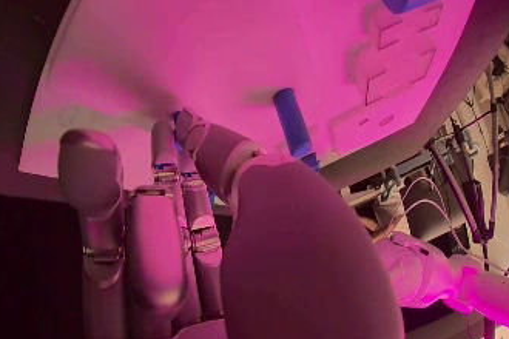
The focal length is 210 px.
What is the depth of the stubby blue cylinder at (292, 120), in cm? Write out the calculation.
Actual span ~ 4.3 cm
Edges: (282, 89), (303, 155)
Span in the image = sqrt((303 - 282)**2 + (155 - 89)**2) = 69 px
Distance from the camera = focal length * actual span / span in the image = 210 * 4.3 / 69 = 13.1 cm
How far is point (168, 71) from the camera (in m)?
0.117
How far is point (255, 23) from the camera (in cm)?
10.3
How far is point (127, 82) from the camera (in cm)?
11.2
